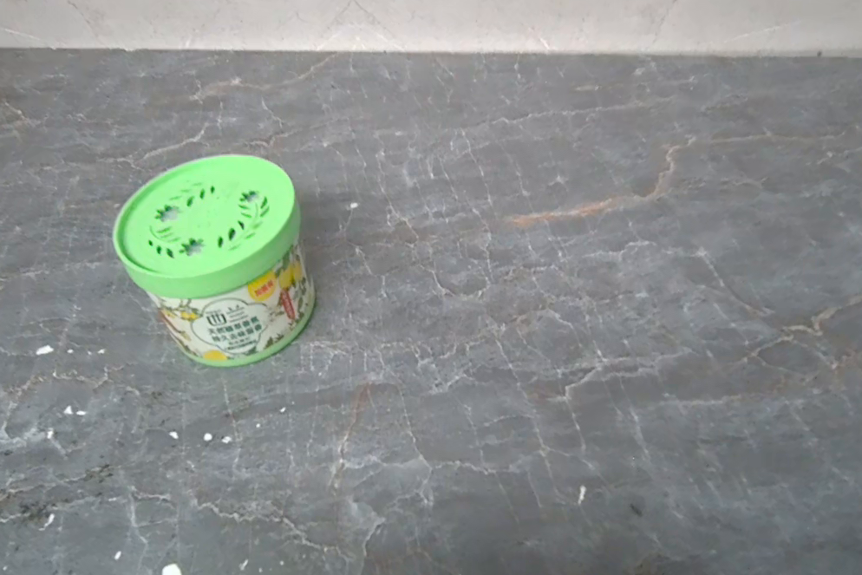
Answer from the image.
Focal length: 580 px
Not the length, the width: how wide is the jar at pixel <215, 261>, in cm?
5.9 cm
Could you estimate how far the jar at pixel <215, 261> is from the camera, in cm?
20.8 cm
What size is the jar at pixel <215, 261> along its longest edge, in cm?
8.4 cm
